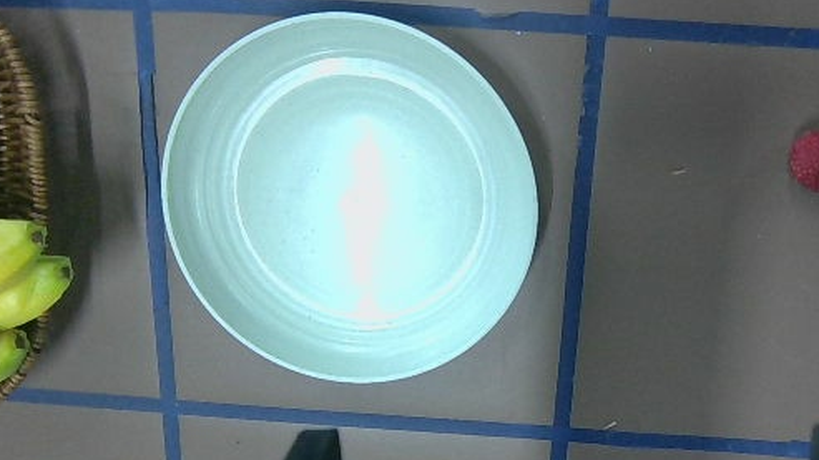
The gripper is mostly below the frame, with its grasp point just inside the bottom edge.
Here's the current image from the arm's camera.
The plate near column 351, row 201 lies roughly 28.7 centimeters from the fingertips.
